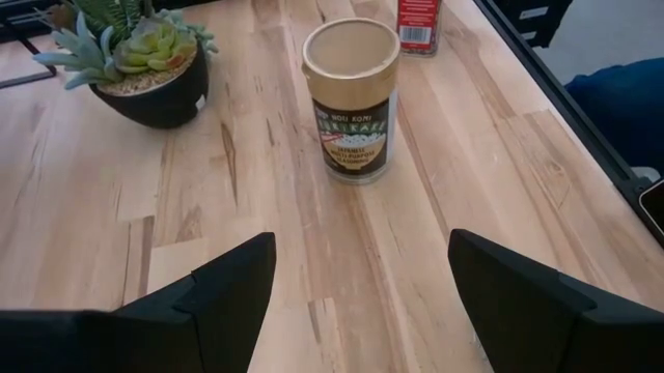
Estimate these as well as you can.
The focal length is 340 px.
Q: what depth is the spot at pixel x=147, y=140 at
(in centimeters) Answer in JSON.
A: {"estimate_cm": 32.7}
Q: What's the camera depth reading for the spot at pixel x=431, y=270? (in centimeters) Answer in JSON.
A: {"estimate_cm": 23.5}
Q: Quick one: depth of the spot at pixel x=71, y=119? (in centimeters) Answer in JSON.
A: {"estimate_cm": 35.4}
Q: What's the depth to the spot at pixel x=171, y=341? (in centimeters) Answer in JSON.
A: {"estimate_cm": 5.1}
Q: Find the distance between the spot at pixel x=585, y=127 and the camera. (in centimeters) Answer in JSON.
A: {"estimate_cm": 28.9}
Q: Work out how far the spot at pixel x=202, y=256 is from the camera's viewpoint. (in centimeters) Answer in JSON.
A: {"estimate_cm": 25.7}
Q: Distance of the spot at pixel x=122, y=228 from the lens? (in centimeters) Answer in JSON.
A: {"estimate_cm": 27.6}
